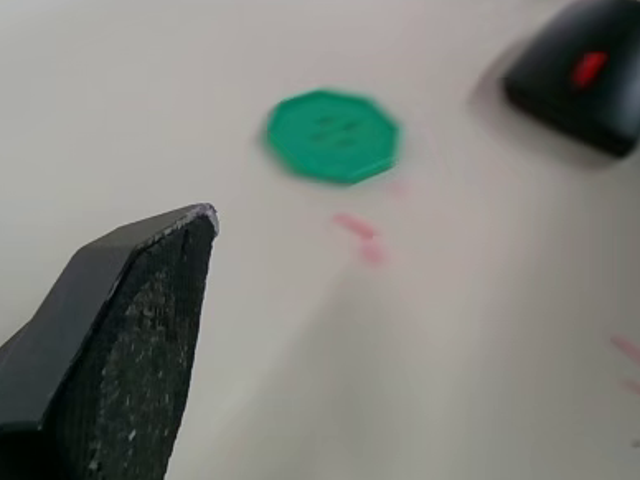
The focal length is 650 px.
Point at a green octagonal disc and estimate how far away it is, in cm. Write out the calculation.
Position in the image: (334, 136)
Edge pixels: (267, 123), (397, 149)
Size in the image = √((397 − 267)² + (149 − 123)²) = 133 px
Actual size ≈ 4.7 cm
Distance from the camera = focal length × actual size ÷ size in the image = 650 × 4.7 ÷ 133 = 23.0 cm
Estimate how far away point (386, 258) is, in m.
0.199
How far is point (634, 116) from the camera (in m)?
0.244
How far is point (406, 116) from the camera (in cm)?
25.9
